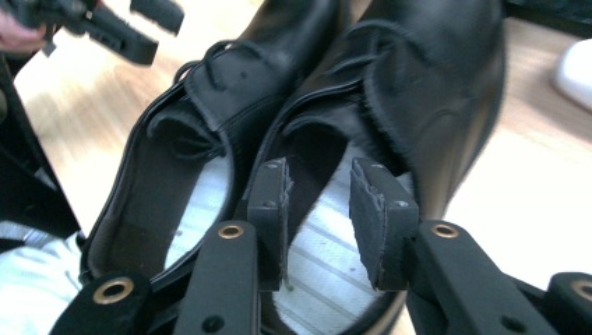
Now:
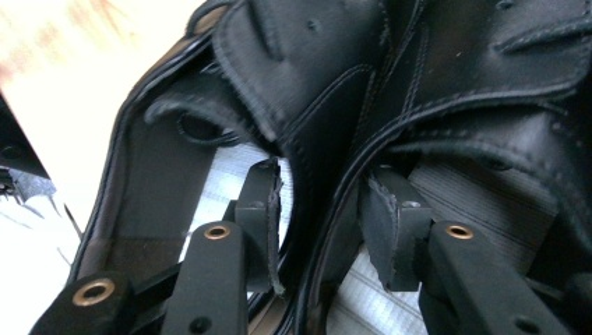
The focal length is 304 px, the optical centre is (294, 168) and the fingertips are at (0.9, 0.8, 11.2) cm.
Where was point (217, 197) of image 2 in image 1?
[199, 205]
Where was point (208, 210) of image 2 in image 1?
[192, 215]
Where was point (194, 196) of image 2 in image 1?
[183, 203]
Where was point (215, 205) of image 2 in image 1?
[198, 212]
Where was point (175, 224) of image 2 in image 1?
[166, 222]
